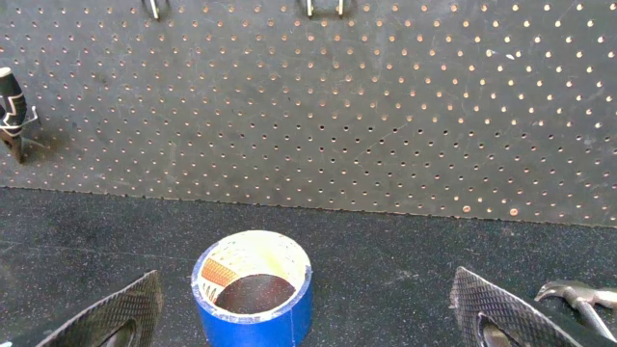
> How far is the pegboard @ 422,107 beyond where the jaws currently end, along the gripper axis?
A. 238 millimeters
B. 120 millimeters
A.
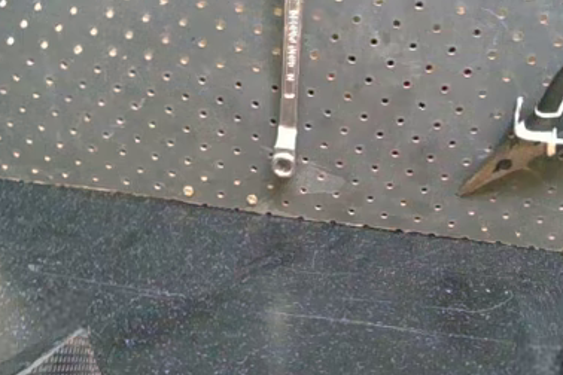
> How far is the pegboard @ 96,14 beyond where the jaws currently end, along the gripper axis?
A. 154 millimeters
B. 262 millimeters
B.
